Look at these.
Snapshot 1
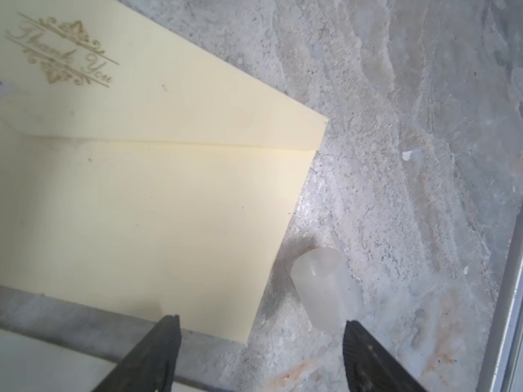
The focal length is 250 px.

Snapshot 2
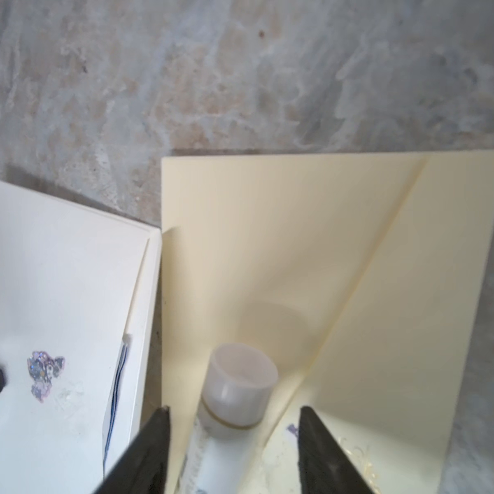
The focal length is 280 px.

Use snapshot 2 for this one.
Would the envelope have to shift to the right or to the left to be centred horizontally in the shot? left
